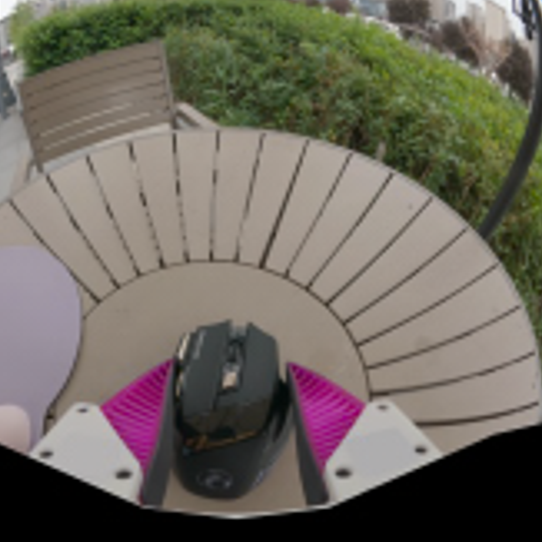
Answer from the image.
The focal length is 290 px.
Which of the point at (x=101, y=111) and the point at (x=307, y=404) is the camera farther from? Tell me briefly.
The point at (x=101, y=111) sits farther back.
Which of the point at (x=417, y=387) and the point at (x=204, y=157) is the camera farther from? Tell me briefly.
The point at (x=204, y=157) sits farther back.
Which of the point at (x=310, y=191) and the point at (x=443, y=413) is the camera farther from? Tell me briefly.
The point at (x=310, y=191) sits farther back.
